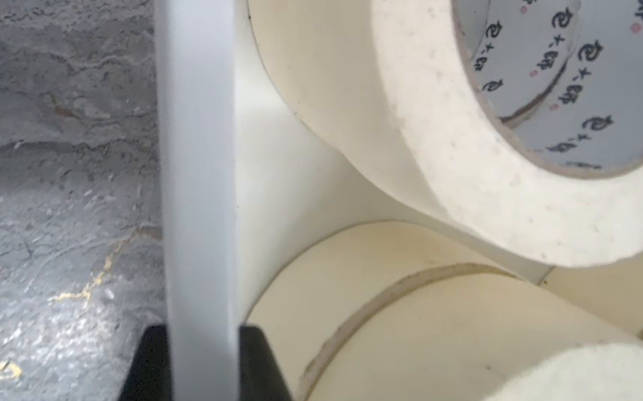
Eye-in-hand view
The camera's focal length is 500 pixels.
What's the distance to the spot at (139,209) from the camera position? Give it in mm. Reply in plain English.
It's about 155 millimetres away.

How far into the scene is the spot at (275,391), counting from the camera? Give it in mm. Reply in plain English.
It's about 83 millimetres away.

The spot at (525,16) — depth? Give it in mm. Reply in plain English.
About 164 millimetres.

The spot at (226,346): less than 50 millimetres from camera? Reply YES or NO.
NO

At what distance from the camera does the spot at (421,199) appear? Give it in mm. Reply in plain English.
Roughly 116 millimetres.

Please estimate how far the spot at (139,209) lies from the spot at (525,16). Give it in mm. Reply in plain English.
Roughly 132 millimetres.

what is distance of the spot at (22,69) to the camera
Give it in mm. Reply in plain English.
Maybe 128 millimetres.

